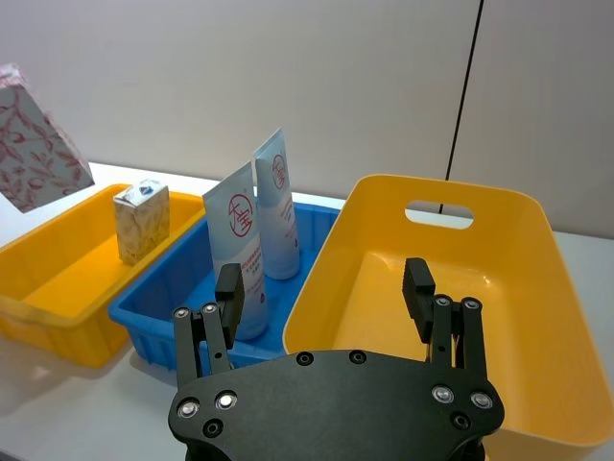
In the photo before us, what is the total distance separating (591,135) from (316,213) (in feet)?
1.291

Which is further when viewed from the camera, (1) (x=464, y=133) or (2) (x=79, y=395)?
(1) (x=464, y=133)

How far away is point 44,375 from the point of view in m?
0.359

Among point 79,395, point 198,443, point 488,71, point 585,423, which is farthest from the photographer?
point 488,71

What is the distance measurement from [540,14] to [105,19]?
2.098ft

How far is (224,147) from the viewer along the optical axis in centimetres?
67.7

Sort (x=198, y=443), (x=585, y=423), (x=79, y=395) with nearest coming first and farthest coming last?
(x=198, y=443) < (x=585, y=423) < (x=79, y=395)

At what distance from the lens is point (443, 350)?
0.141 m

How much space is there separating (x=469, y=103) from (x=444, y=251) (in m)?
0.219

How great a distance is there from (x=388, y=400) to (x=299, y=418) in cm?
2.6

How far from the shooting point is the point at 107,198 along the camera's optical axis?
0.517m

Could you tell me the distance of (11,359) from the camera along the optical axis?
0.373 metres

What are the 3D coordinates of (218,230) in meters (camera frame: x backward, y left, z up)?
(-0.309, 0.074, -0.001)

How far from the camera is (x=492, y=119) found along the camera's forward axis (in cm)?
53.4

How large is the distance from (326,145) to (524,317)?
386mm

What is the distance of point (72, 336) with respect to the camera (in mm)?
338

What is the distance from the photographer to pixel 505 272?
444 mm

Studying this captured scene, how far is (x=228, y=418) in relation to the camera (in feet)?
0.350

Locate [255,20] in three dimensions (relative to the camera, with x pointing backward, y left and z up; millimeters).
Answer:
(-548, 78, 305)

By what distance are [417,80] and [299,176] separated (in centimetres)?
24.7

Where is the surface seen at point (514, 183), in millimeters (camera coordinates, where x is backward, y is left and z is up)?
(-573, -315, 69)

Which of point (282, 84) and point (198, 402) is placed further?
point (282, 84)

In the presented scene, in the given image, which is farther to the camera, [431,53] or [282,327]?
[431,53]
